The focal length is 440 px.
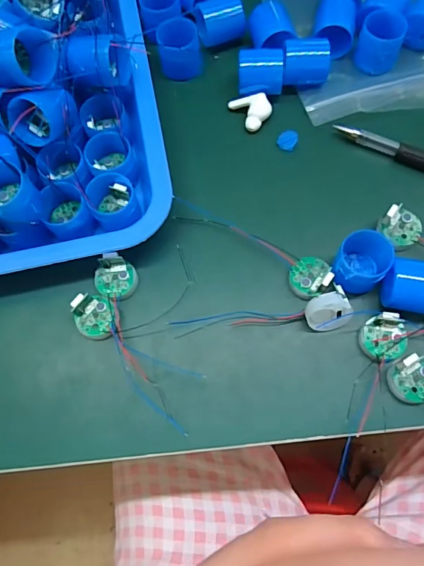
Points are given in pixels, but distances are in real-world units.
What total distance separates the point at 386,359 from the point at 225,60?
9.70 inches

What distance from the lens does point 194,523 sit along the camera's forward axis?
0.41m

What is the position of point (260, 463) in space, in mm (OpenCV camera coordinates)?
(51, 190, 461)

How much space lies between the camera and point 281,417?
0.811 feet

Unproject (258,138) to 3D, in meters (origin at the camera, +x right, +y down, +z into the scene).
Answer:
(0.033, -0.102, 0.308)

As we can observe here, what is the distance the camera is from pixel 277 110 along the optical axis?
0.31 m

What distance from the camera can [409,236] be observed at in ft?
0.89

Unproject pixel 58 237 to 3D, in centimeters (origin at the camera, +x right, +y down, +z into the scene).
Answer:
(-9.7, -2.9, 27.5)

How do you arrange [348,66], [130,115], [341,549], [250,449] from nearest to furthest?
[341,549] → [130,115] → [348,66] → [250,449]

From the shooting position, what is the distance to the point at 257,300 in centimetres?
27.4

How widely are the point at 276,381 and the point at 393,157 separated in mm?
170

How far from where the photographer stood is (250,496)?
43.9 cm

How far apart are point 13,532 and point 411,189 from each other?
1.07 meters

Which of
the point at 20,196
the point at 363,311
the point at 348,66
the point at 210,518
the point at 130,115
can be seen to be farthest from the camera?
the point at 210,518

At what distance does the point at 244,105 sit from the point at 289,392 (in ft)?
0.65

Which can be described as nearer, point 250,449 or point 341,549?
point 341,549

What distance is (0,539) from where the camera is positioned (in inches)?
37.41

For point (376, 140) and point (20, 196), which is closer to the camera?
point (20, 196)

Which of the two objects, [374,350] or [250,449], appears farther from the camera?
[250,449]

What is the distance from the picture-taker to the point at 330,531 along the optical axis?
0.356 ft

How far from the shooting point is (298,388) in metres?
0.25

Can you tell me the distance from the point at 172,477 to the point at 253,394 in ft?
0.73

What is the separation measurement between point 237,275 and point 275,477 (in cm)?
28.5
